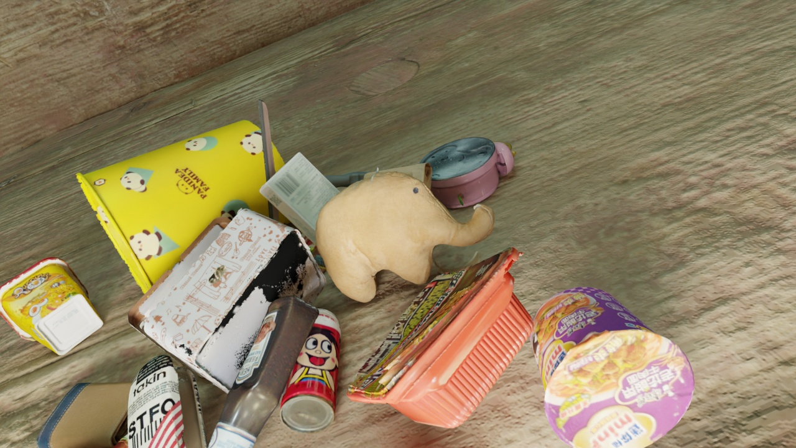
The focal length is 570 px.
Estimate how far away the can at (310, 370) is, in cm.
60.3
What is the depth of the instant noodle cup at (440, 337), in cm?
50.1
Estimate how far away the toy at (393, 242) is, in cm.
66.4
